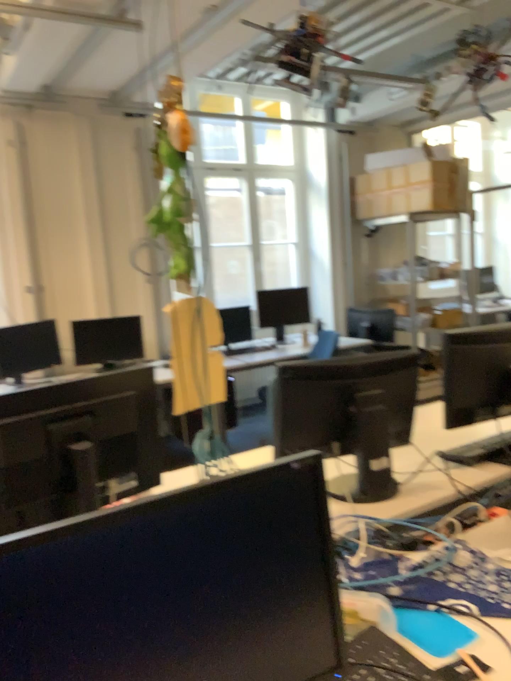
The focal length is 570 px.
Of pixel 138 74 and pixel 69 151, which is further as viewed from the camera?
pixel 69 151

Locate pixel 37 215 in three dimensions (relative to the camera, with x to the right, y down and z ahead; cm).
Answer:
(-173, -97, 453)

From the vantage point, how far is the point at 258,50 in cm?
351

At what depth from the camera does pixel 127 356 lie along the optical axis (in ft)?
15.1

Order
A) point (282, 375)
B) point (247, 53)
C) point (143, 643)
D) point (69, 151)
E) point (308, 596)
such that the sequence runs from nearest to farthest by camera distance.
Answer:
point (143, 643) < point (308, 596) < point (282, 375) < point (247, 53) < point (69, 151)

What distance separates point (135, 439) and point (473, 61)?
176 cm

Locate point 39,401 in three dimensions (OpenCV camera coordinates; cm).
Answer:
(-52, 15, 138)

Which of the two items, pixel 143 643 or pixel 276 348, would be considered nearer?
pixel 143 643

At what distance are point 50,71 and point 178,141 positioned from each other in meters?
2.90

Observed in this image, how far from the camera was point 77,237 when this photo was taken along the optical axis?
4.69 meters

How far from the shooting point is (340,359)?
1.91 meters

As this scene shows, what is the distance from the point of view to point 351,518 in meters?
1.68

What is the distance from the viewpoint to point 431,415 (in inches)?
99.1

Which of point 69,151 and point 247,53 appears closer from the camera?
point 247,53

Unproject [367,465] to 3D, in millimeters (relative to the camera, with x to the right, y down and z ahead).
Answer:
(356, 409, 1845)

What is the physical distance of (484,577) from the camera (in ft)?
4.33

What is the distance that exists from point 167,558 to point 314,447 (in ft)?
3.74

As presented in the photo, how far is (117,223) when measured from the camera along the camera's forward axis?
16.0 ft

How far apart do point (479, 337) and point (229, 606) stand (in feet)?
5.03

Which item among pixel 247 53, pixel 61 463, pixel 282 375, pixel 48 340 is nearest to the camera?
pixel 61 463

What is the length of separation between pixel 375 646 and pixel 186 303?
0.87 meters

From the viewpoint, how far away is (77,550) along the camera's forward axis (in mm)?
733

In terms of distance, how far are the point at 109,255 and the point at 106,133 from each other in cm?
101
